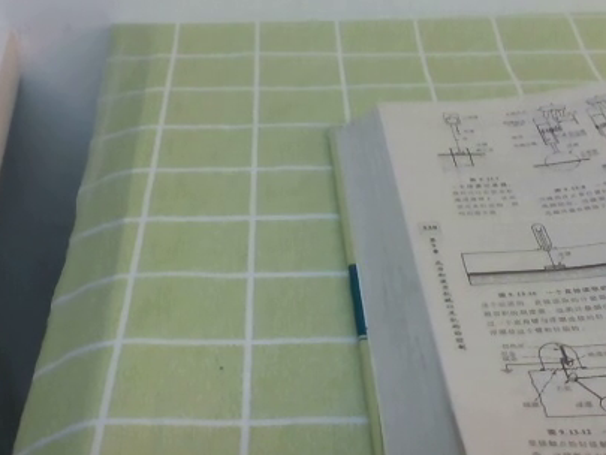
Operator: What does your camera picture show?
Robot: It shows a book with Chinese text and diagrams lying on a green surface patterned with white grid lines.
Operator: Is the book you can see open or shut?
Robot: It is open.
Operator: Compute the depth of the book @ (569, 289) in camera coordinates.
Robot: 34.3 cm.
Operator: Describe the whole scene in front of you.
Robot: A thick book with printed Chinese text and technical line diagrams lies at the right side of the view. It rests on a light green surface with a grid of white lines. A pale surface runs along the top edge, and a grey area is visible on the left.
Operator: distance between the book @ (569, 289) and the spot at (445, 440)?
Robot: 8.7 cm.
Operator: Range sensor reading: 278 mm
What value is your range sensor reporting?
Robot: My range sensor is reporting 278 mm.
